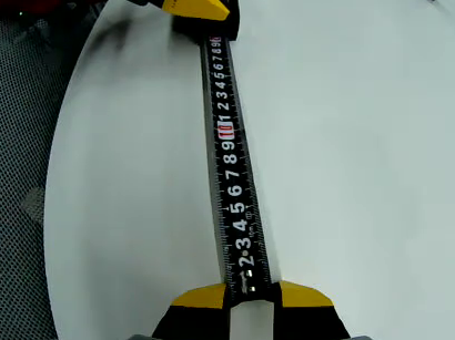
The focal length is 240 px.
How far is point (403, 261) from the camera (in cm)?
12.8
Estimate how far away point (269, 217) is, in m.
0.139
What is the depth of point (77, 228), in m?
0.133
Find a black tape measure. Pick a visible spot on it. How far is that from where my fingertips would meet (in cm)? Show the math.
Where the fingertips would meet: at (259, 273), depth ≈ 12.5 cm
Black tape measure: at (235, 210), depth ≈ 11.9 cm
Ahead = object depth − fingertip depth = 11.9 − 12.5 = -0.6 cm
Right of the fingertips ≈ -1.3 cm
Down from the fingertips ≈ -3.9 cm
Distance = √(ahead² + right² + down²) = √((-0.6)² + (-1.3)² + (-3.9)²) = 4.2 cm
